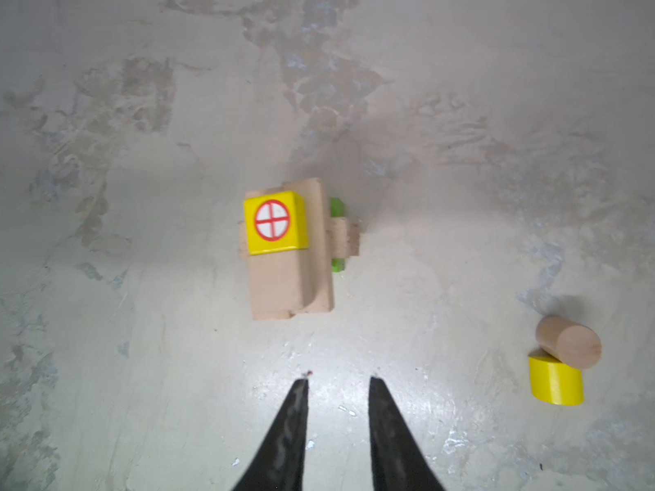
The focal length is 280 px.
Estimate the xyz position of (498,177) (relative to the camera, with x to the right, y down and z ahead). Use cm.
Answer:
(14.9, -5.5, 23.3)

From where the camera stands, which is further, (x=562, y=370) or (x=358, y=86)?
(x=358, y=86)

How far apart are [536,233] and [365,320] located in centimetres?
16.1

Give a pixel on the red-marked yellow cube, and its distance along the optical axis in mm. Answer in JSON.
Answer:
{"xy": [274, 222], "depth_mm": 149}

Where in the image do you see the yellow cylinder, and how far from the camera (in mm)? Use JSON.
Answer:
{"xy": [555, 381], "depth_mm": 207}

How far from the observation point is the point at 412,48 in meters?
0.252

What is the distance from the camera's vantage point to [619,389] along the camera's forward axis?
0.688 feet

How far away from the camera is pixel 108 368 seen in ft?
1.058

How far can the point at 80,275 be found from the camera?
0.335 metres

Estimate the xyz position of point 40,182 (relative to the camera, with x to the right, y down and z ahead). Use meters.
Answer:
(-0.350, -0.072, 0.353)

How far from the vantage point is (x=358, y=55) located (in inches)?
10.39

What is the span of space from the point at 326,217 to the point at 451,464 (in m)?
0.232

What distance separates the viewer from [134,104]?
32.3 cm

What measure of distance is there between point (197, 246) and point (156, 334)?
0.100 m

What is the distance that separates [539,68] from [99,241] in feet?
1.557

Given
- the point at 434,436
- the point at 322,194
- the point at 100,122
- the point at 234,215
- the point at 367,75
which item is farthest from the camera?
the point at 100,122

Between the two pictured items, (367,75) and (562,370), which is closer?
(562,370)

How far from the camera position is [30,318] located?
1.152ft

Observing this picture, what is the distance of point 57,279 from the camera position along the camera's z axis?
0.343 m
